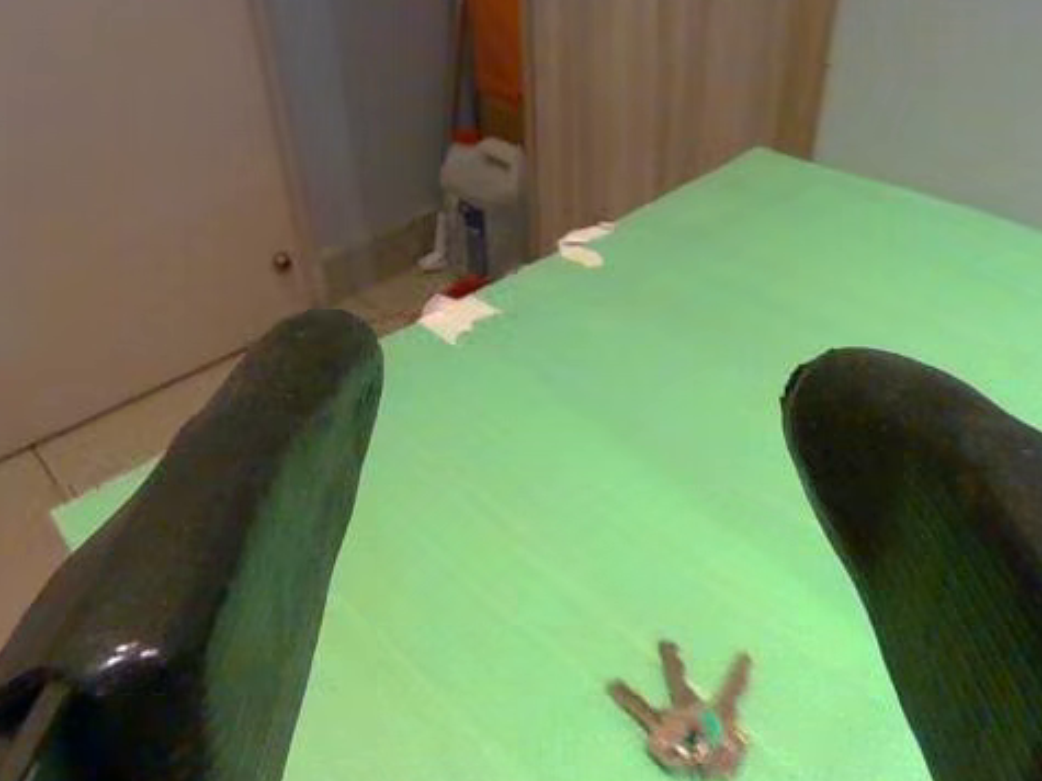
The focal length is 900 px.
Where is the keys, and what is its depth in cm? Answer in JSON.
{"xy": [687, 720], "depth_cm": 31.8}
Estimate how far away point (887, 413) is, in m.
0.083
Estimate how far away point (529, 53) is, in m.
1.072
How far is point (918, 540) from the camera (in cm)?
7.7
